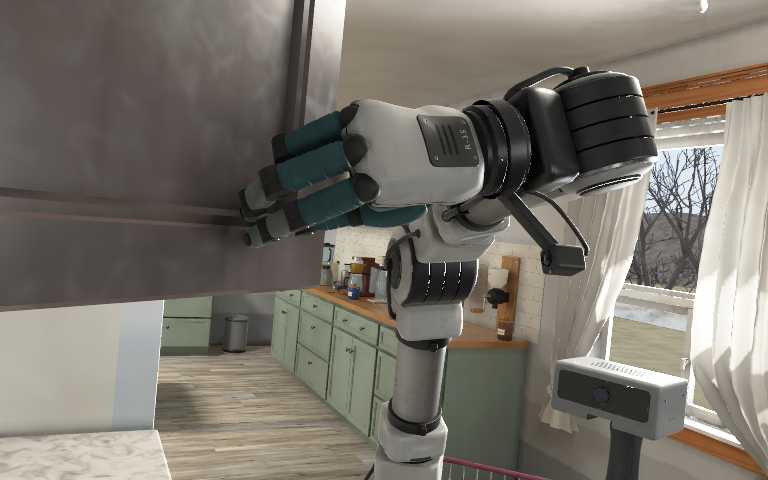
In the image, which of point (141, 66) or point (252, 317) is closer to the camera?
point (141, 66)

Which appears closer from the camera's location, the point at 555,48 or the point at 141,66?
the point at 141,66

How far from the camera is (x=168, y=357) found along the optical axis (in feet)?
20.10

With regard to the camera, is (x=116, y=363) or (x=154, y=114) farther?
(x=116, y=363)

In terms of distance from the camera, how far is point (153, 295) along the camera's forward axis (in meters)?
0.34

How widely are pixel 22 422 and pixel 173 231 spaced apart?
1449mm

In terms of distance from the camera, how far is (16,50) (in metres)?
0.27

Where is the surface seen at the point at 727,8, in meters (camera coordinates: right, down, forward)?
(1.271, -0.857, 2.294)

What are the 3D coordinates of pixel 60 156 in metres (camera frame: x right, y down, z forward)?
(-0.153, -0.040, 0.293)

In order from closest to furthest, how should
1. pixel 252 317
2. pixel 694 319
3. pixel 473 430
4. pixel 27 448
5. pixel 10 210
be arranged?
pixel 10 210, pixel 27 448, pixel 694 319, pixel 473 430, pixel 252 317

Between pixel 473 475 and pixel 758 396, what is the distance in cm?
163.0

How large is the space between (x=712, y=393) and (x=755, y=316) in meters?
0.34

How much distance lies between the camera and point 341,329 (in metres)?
4.61

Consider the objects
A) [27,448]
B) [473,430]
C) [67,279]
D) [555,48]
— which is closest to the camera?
[67,279]

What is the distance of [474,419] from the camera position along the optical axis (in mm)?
3348

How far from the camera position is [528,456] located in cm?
340.4

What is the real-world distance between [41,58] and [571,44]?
9.530ft

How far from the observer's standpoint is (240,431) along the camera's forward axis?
13.872ft

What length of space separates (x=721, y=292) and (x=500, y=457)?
1.62 meters

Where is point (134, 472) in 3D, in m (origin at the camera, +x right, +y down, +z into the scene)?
(-0.544, 0.507, 1.351)

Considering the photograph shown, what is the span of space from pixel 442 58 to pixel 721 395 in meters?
2.06

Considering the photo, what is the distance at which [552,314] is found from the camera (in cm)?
331.5

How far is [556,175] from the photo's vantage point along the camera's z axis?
1.293 feet
